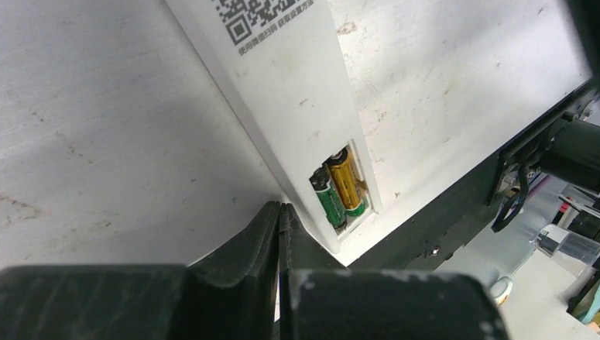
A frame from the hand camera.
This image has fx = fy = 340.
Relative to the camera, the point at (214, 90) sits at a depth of 11 cm.
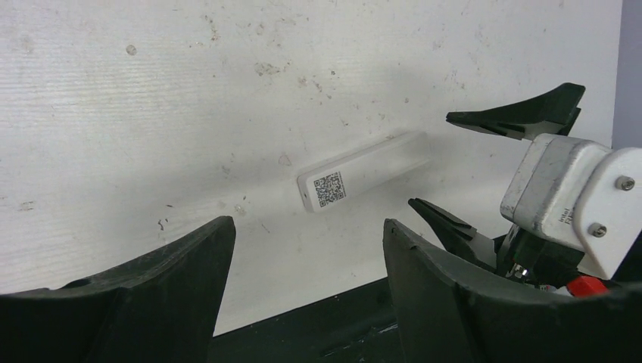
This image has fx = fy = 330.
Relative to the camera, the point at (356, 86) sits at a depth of 32 cm.
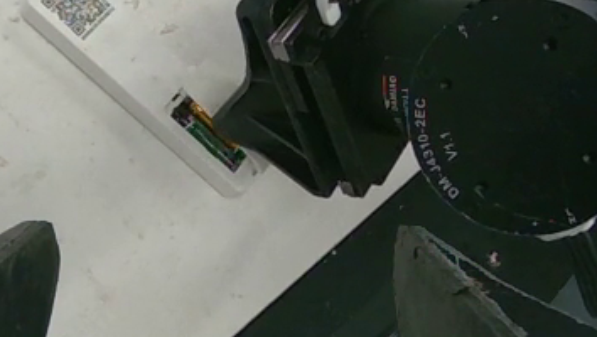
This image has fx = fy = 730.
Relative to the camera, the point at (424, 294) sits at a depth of 12 cm.
